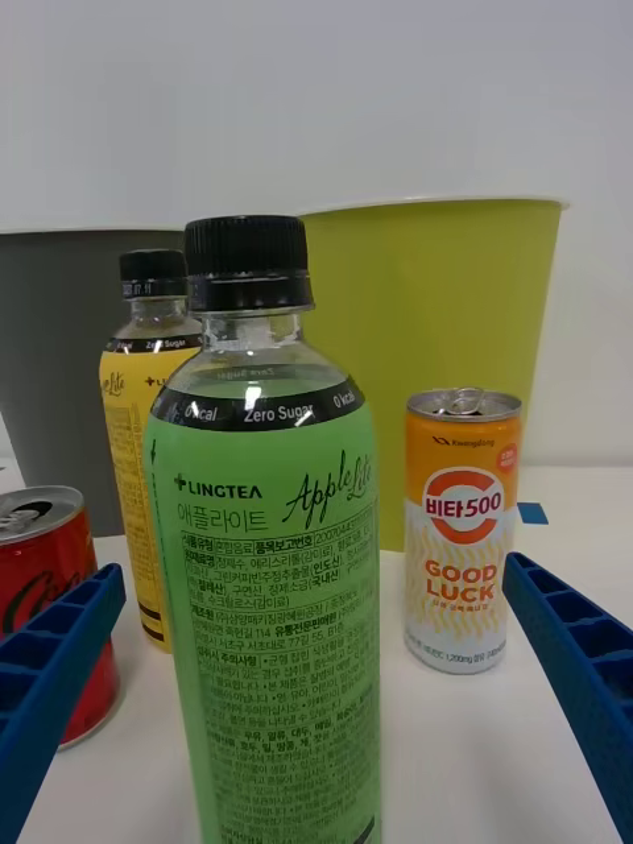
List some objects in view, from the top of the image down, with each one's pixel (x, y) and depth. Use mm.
1. lime green bin: [412, 297]; 300 mm
2. dark gray bin: [61, 303]; 344 mm
3. yellow plastic bottle: [160, 335]; 239 mm
4. orange beverage can: [463, 445]; 218 mm
5. green plastic bottle: [261, 468]; 112 mm
6. red soda can: [46, 547]; 204 mm

